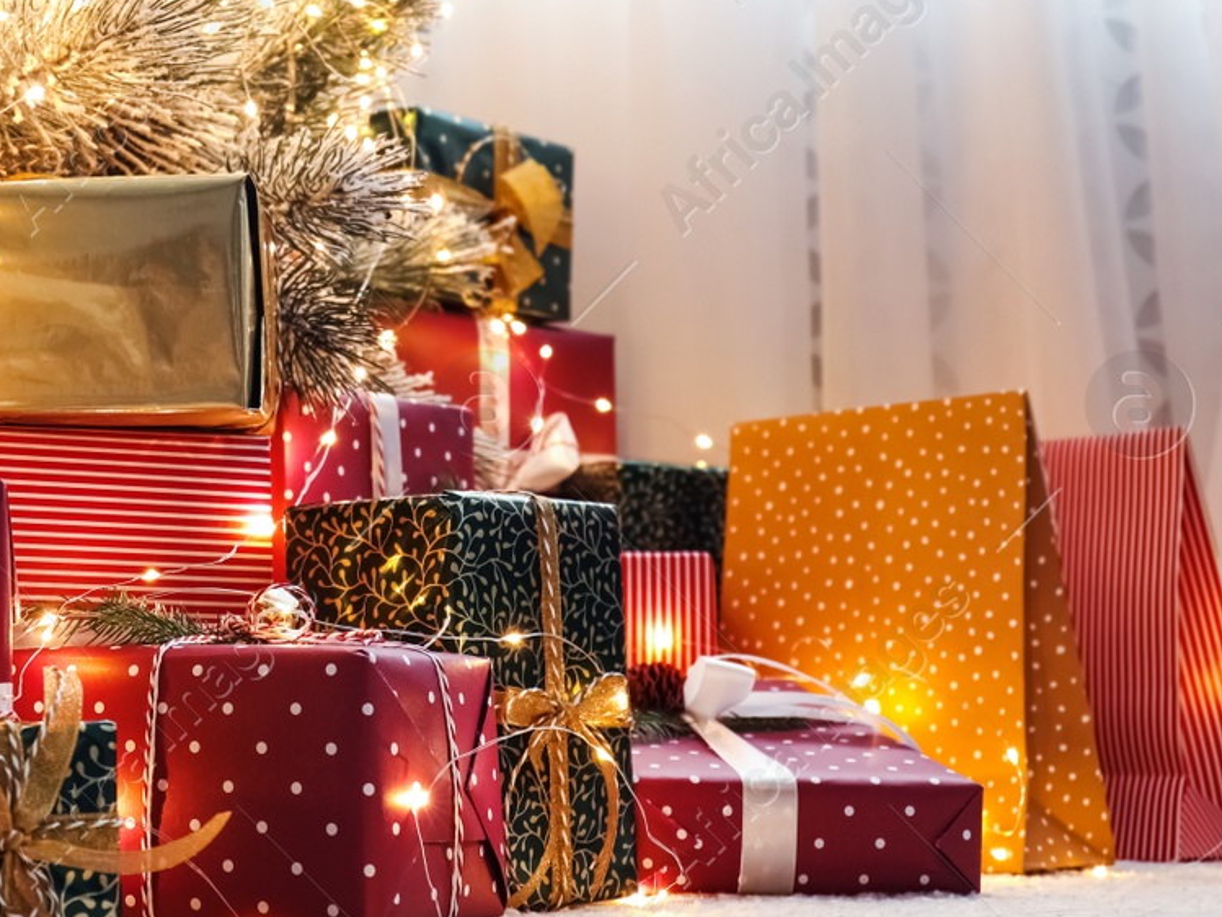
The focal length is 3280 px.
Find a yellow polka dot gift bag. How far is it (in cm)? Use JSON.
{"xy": [927, 604], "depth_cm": 166.7}
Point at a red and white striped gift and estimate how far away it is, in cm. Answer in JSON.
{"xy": [105, 505], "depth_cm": 151.1}
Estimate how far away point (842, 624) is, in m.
1.699
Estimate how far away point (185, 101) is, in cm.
156.2
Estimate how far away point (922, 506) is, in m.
1.681
